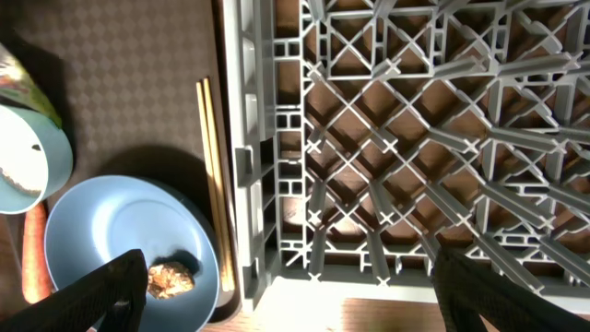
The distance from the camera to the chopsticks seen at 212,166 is 12.7 in.
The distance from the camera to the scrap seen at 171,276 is 13.2 in.
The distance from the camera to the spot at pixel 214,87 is 12.0 in.
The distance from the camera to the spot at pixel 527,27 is 9.7 in.
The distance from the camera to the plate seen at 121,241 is 14.3 in.
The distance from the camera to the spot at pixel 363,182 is 12.0 in.
